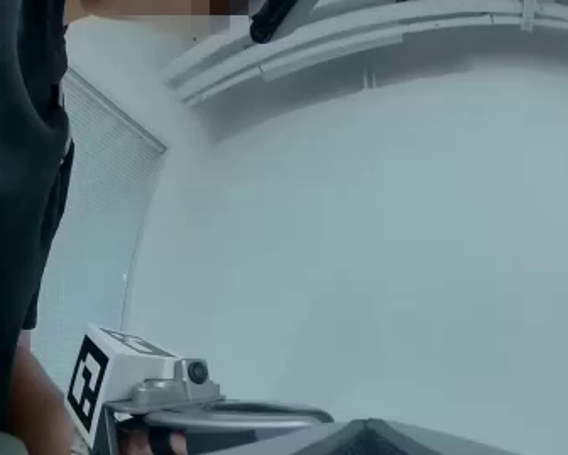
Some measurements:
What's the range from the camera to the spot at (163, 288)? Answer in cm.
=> 132.3
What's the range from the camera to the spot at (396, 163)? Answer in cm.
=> 105.4
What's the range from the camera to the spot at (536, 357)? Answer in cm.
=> 45.8
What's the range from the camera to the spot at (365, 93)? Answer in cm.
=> 136.8
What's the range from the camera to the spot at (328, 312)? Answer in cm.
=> 90.6
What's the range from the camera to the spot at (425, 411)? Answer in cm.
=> 57.3
